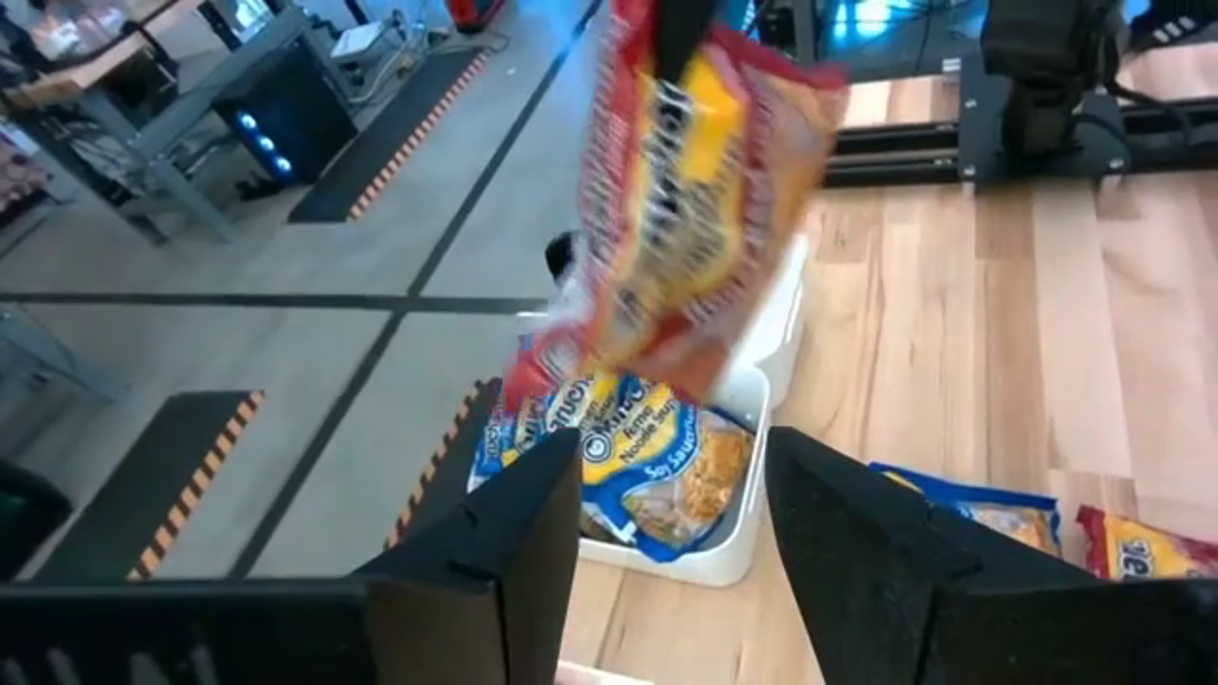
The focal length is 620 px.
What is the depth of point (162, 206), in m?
3.211
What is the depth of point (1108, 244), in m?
0.487
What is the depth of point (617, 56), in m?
0.182
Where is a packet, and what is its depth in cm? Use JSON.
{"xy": [716, 120], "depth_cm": 19.2}
